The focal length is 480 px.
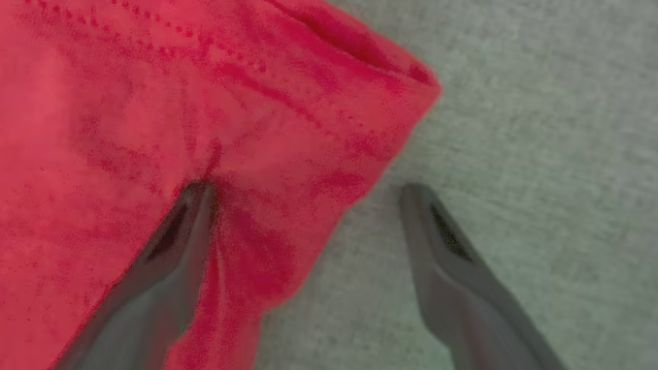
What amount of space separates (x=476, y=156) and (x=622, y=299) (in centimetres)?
4.8

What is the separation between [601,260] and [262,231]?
2.95 inches

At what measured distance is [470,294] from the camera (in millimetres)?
79

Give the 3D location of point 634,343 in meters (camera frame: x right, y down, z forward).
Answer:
(0.068, 0.036, 0.110)

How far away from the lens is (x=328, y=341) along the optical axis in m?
0.106

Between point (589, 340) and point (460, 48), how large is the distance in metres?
0.073

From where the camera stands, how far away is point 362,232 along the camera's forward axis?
0.331 feet

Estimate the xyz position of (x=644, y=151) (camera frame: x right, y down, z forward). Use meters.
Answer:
(0.067, -0.007, 0.103)

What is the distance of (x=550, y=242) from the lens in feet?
0.352

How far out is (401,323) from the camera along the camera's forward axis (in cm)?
10.6

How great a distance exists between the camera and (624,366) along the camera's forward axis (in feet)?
0.365

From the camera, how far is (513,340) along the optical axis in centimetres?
7.2

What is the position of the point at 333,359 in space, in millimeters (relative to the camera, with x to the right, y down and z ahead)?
(1, 39, 107)

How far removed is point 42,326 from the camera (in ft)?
0.328

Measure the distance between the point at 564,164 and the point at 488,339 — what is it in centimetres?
4.9

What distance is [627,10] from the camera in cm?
9.8
